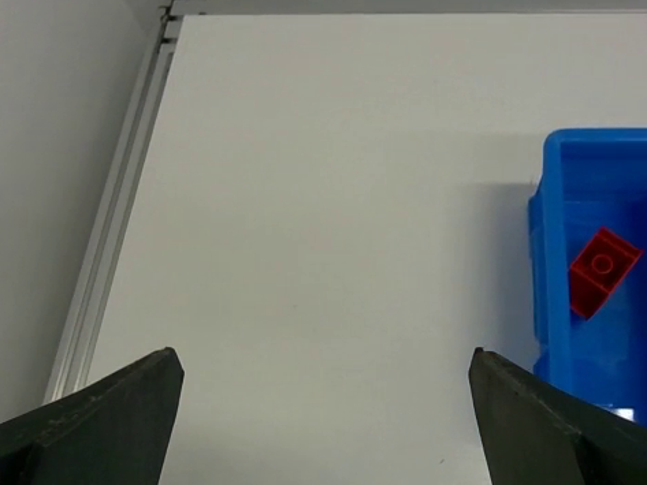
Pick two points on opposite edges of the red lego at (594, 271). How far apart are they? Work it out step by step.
Real size ≈ 3.3 cm
Edges: (576, 257), (616, 288)
Size in pixels = √((616 − 576)² + (288 − 257)²) = 51 px
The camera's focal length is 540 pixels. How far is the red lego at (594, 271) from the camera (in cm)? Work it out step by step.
Distance = focal length × real size ÷ size in pixels = 540 × 3.3 ÷ 51 = 34.9 cm
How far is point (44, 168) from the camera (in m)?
0.495
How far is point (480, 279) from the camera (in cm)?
40.4
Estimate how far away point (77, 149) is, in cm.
53.6
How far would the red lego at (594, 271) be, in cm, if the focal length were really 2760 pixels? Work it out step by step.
Distance = focal length × real size ÷ size in pixels = 2760 × 3.3 ÷ 51 = 178.6 cm
